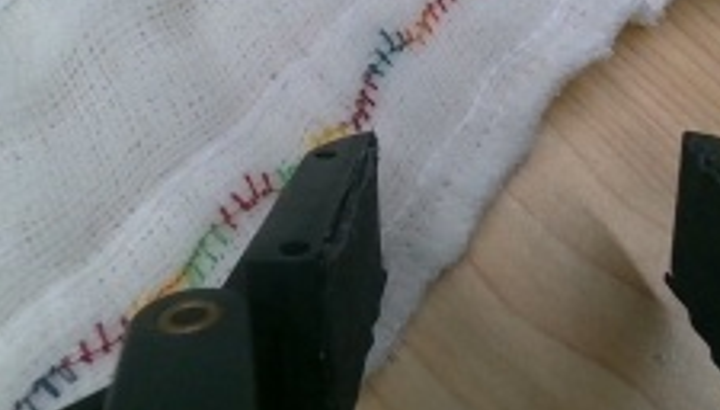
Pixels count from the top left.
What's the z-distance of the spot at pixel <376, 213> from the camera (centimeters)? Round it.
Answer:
9 cm.
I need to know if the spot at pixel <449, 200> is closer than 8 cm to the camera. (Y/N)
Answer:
N.
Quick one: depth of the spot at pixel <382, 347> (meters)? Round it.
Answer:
0.11 m.
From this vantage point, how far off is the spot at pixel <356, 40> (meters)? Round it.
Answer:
0.12 m.
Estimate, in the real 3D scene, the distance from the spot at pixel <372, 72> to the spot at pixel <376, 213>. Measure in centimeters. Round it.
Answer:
4 cm.
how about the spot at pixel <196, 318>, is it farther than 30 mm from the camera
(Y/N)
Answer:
Y.
